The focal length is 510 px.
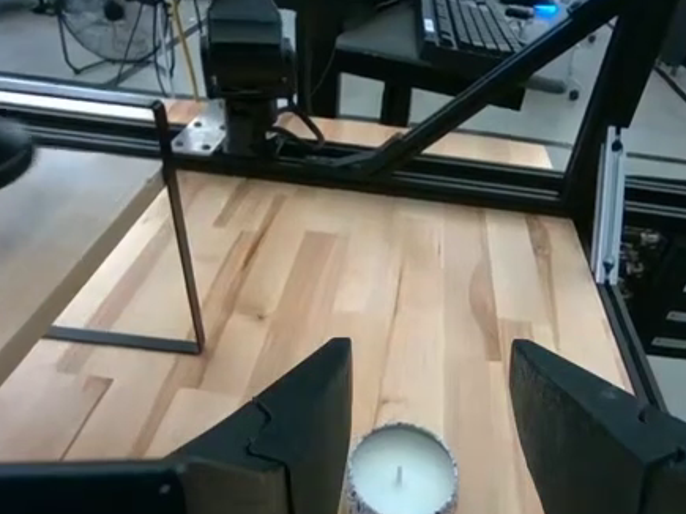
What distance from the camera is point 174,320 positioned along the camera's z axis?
395 mm

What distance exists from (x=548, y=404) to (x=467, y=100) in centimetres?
44.6

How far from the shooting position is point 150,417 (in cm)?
32.8

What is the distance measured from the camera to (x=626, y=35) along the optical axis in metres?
0.43

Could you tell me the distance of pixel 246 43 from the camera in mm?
482

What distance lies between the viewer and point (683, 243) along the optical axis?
51.3cm

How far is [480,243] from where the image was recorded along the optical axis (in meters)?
0.49

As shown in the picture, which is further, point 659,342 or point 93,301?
point 659,342

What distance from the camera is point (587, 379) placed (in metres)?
0.08

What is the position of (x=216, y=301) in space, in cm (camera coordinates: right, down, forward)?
(-9.9, 3.6, 41.3)

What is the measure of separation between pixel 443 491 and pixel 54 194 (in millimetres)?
240

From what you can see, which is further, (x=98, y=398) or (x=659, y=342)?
(x=659, y=342)

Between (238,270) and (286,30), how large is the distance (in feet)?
1.56

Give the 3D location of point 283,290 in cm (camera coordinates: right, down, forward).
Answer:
(-4.8, 2.8, 42.6)

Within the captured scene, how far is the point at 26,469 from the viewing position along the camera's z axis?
0.122ft

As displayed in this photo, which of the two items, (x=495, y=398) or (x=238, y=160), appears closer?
(x=495, y=398)

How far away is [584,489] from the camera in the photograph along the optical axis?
71 millimetres

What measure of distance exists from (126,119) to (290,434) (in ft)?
1.93

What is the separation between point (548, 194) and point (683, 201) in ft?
0.52

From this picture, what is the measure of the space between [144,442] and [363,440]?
135mm

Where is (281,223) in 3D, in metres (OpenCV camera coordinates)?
(-0.058, -0.033, 0.503)
